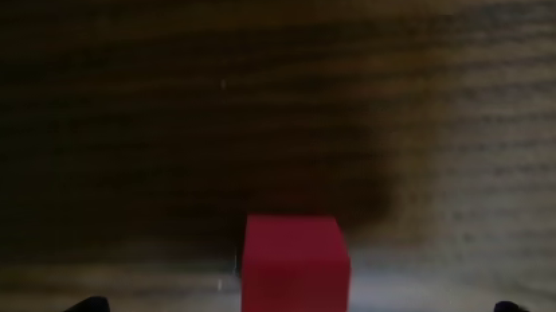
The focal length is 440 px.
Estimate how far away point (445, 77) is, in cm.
12.3
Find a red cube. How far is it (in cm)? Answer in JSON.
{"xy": [296, 266], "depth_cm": 10.0}
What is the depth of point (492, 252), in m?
0.137
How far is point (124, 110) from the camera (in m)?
0.118
